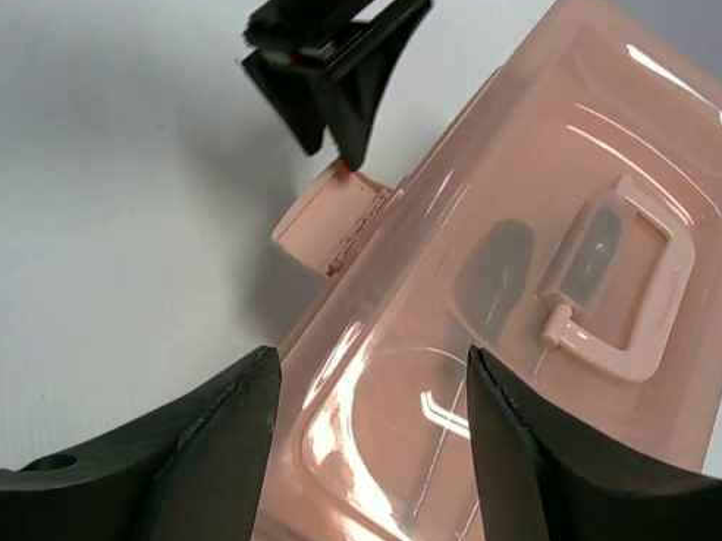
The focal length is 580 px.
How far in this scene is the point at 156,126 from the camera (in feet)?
1.66

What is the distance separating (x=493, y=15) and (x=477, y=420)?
658 millimetres

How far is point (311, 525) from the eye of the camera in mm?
224

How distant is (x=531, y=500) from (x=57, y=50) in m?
0.56

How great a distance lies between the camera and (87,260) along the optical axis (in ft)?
1.44

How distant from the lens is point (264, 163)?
1.694ft

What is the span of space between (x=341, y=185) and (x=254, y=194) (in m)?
0.14

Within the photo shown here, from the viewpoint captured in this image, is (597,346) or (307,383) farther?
(597,346)

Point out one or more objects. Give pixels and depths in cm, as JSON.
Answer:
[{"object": "handle", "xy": [615, 288], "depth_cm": 29.2}, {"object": "lid", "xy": [615, 115], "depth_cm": 34.4}, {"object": "latch", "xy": [326, 225], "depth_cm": 37.6}]

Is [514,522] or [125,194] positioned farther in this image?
[125,194]

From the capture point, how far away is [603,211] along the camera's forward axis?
1.003 feet

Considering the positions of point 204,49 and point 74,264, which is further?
point 204,49

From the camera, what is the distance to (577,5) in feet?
1.24

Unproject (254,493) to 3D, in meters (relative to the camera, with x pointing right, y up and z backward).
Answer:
(-0.023, -0.049, -0.124)

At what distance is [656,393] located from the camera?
10.76 inches

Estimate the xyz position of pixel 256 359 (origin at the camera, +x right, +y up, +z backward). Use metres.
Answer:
(-0.024, -0.021, -0.134)

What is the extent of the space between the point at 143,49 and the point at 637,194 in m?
0.44

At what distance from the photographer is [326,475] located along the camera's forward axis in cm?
23.3
